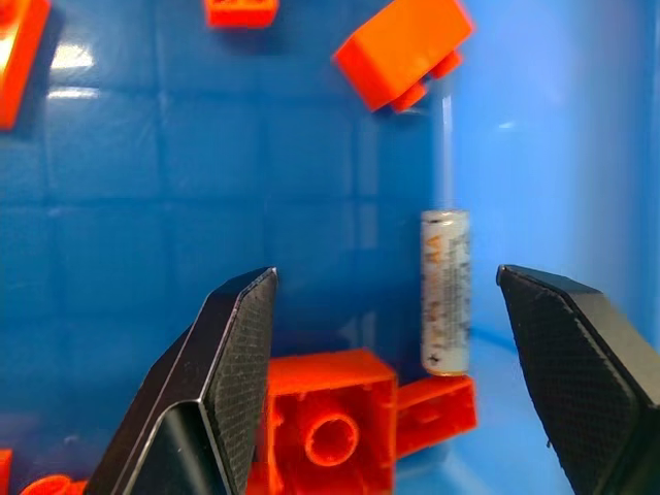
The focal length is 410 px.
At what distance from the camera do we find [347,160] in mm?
119

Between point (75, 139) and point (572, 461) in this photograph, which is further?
point (75, 139)

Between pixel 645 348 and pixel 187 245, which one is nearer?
pixel 645 348

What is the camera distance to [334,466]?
4.24 inches

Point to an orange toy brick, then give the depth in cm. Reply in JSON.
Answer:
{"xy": [332, 418], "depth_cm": 10.3}

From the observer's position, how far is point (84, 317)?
0.100m

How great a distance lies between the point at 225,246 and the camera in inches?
4.31

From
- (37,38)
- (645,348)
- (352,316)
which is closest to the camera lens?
(645,348)

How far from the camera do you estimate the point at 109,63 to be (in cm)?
9.8

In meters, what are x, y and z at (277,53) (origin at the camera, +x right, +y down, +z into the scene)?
(-0.013, -0.053, 0.110)

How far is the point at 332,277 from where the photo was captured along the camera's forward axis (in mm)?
121

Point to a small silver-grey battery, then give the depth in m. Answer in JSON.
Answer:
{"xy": [446, 291], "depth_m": 0.117}

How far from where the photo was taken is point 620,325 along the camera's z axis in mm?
68

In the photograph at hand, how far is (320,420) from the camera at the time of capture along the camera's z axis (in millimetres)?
101

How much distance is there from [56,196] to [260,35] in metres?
0.066

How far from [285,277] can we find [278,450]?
0.045 m

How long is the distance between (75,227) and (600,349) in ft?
0.369

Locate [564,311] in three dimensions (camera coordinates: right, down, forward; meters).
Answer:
(0.044, 0.012, 0.074)

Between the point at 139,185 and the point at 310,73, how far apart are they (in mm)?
55
